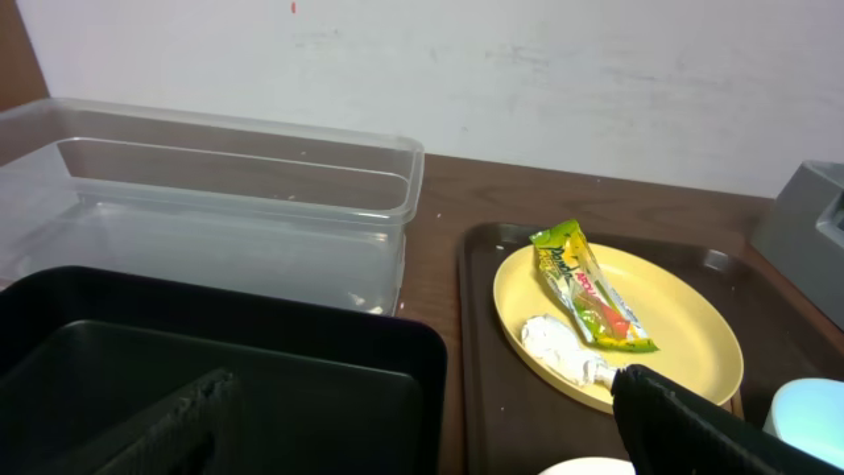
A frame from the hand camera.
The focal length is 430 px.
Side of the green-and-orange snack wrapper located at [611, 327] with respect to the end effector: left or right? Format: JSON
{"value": "right"}
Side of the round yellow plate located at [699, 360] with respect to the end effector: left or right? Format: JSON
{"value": "right"}
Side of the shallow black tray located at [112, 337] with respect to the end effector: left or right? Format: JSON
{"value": "left"}
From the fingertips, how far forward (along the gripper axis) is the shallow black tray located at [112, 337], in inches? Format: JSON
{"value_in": 6.1}
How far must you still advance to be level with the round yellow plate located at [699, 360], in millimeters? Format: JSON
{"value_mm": 176}
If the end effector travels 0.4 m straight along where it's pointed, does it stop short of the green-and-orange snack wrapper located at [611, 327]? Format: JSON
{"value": false}
